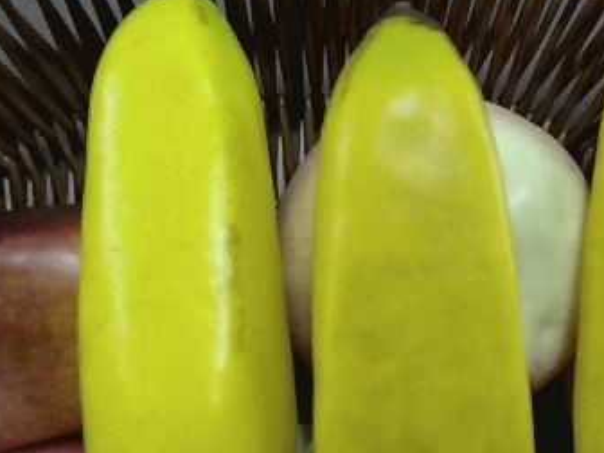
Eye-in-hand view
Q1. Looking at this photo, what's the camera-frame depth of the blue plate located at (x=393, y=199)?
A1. not found

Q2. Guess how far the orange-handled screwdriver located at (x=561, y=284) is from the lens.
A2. no orange-handled screwdriver in view

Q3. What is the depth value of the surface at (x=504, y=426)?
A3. 138 mm

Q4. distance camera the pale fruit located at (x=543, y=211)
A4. 176 mm

